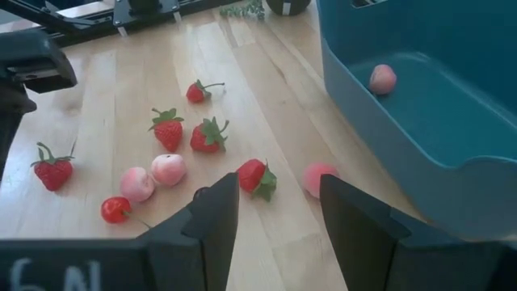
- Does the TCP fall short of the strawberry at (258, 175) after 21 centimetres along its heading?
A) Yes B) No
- B)
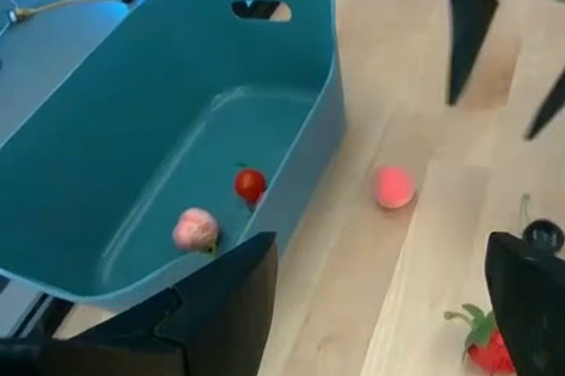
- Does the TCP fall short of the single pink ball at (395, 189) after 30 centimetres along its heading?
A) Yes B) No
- B)
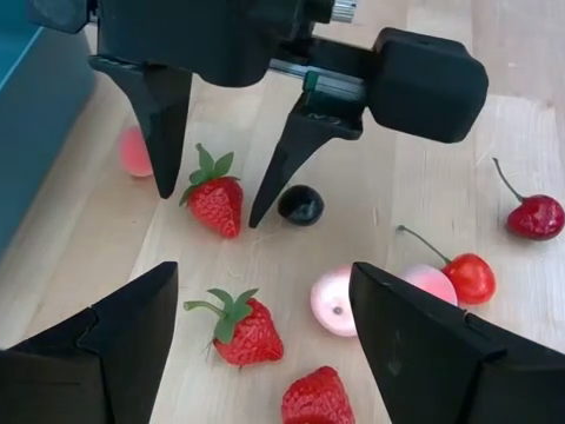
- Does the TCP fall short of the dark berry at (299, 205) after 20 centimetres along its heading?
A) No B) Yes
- A)
